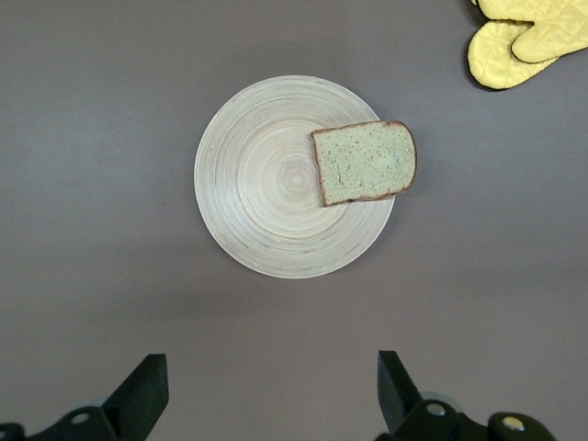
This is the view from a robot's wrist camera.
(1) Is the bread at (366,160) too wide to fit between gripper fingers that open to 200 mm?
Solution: No.
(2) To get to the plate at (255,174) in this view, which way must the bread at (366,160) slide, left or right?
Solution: Left.
